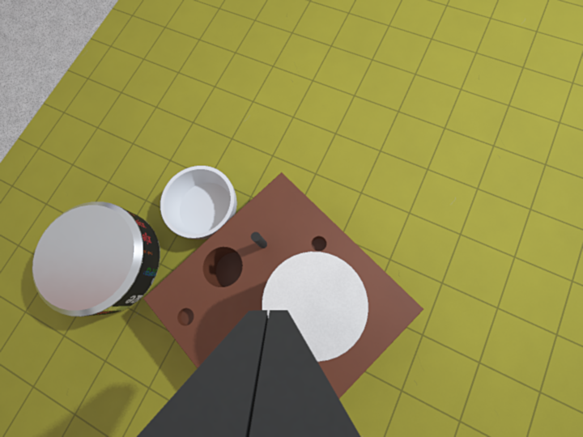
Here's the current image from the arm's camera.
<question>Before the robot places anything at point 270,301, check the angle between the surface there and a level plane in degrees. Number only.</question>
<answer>0</answer>
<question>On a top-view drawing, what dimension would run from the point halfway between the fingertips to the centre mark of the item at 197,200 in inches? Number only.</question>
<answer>4.3</answer>
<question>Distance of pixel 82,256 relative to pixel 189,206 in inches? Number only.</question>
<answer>3.3</answer>
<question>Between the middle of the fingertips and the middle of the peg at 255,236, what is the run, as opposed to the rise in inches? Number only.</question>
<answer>1.8</answer>
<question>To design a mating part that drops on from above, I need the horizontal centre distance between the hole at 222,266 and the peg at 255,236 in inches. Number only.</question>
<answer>1.3</answer>
